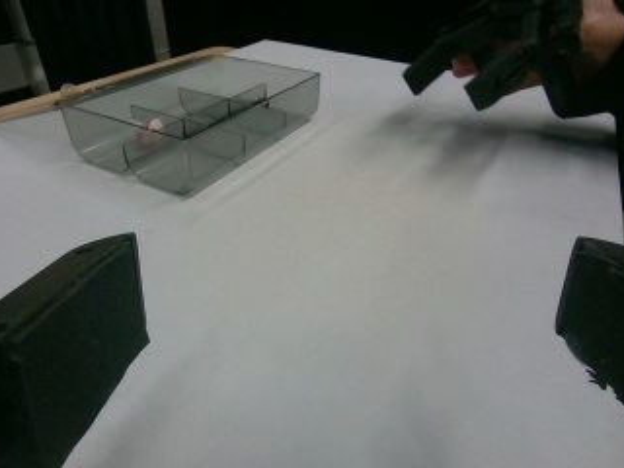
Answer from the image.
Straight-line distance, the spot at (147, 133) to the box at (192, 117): 12.3 centimetres.
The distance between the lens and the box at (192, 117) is 39.4 centimetres.
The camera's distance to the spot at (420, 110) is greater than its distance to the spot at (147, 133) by 17.5 centimetres.
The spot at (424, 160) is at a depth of 35.5 centimetres.
